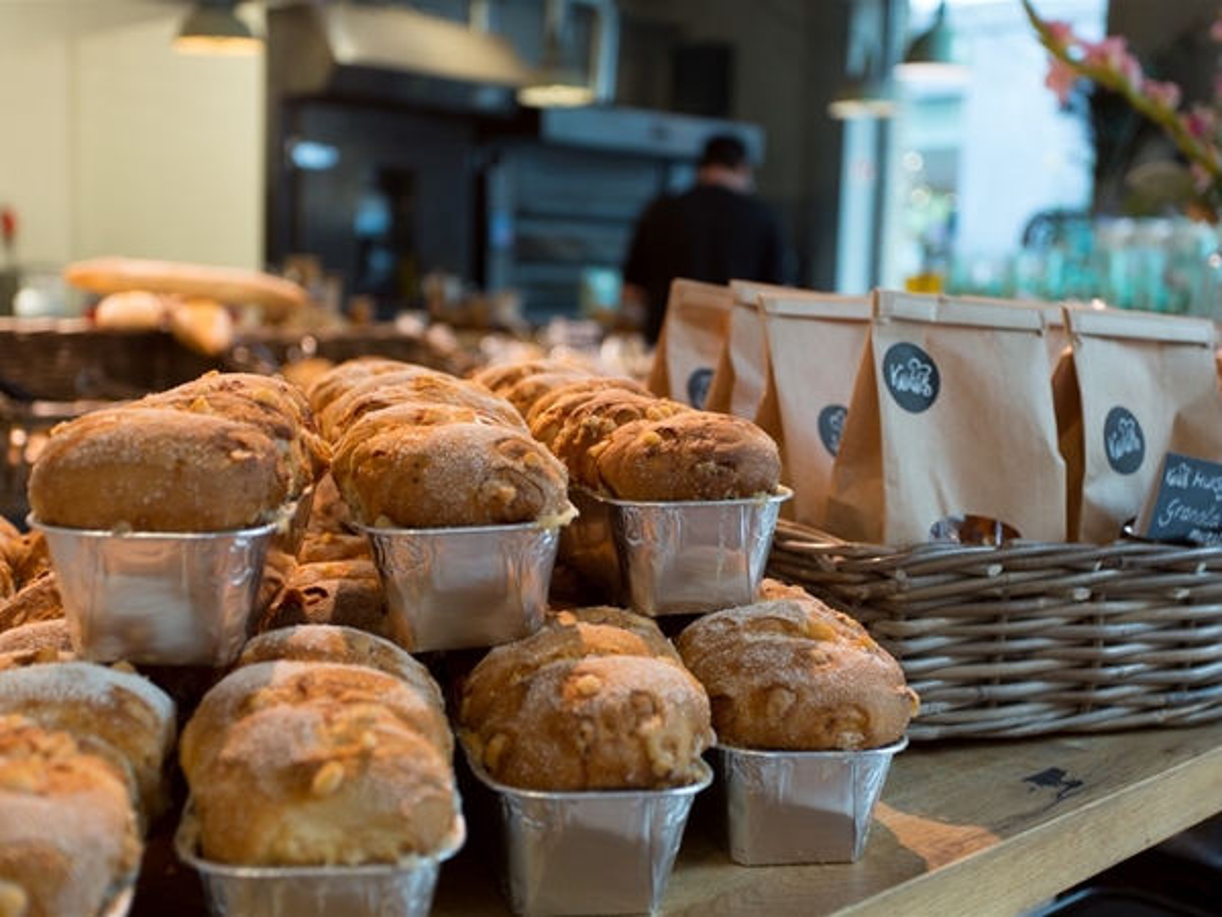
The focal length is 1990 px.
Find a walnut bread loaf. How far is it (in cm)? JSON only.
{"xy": [797, 677], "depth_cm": 85.4}
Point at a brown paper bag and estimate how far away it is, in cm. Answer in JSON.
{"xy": [950, 424], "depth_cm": 106.2}
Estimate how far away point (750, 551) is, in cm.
90.9
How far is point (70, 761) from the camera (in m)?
0.730
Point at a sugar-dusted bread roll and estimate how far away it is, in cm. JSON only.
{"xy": [304, 693], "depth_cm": 77.1}
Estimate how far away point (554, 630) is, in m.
0.858
